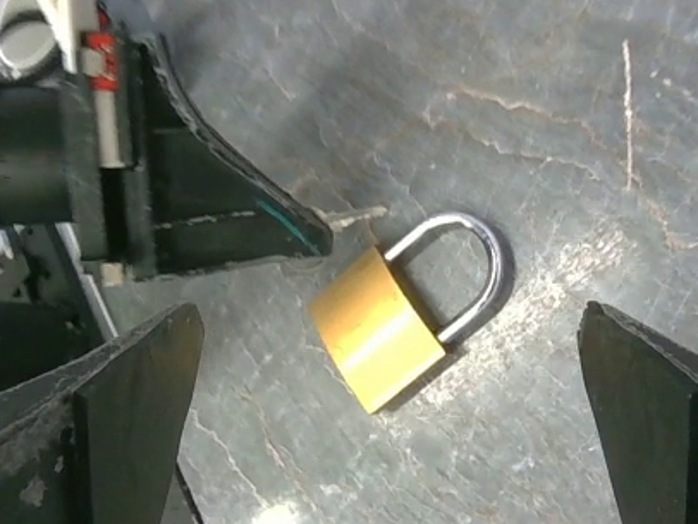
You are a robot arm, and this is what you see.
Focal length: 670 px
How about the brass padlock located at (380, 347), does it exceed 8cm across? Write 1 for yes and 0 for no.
0
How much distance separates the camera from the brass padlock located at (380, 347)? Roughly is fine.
Estimated at 0.32m.
